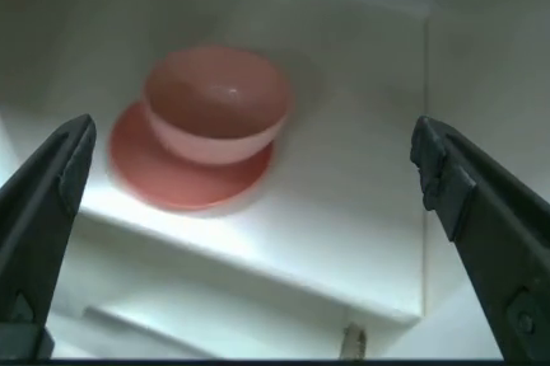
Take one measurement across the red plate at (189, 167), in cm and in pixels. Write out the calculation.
Actual size ≈ 14.9 cm
Endpoints: (110, 143), (252, 186)
Size in the image = √((252 − 110)² + (186 − 143)²) = 148 px
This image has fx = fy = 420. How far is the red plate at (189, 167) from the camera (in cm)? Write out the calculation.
Distance = focal length × actual size / size in the image = 420 × 14.9 / 148 = 42.3 cm
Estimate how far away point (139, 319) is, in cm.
59.2
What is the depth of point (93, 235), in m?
0.667
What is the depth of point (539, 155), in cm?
25.1
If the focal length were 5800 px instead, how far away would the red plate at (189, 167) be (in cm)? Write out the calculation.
Distance = focal length × actual size / size in the image = 5800 × 14.9 / 148 = 583.9 cm
